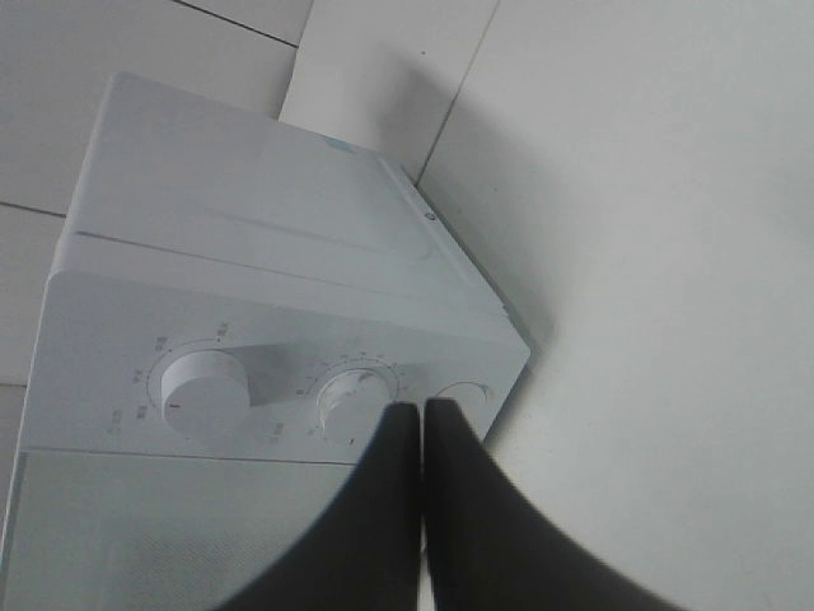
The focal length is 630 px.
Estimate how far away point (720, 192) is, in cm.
28.3
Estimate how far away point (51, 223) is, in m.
0.949
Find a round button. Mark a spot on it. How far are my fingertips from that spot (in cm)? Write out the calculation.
Where the fingertips would meet: pixel (408, 448), depth ~ 12.0 cm
Round button: pixel (205, 387), depth ~ 27.6 cm
Ahead = object depth - fingertip depth = 27.6 - 12.0 = 15.6 cm
Right of the fingertips ~ -8.7 cm
Down from the fingertips ~ 1.4 cm
Distance = sqrt(ahead**2 + right**2 + down**2) = sqrt(15.6**2 + (-8.7)**2 + 1.4**2) = 17.9 cm
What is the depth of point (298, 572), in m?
0.066
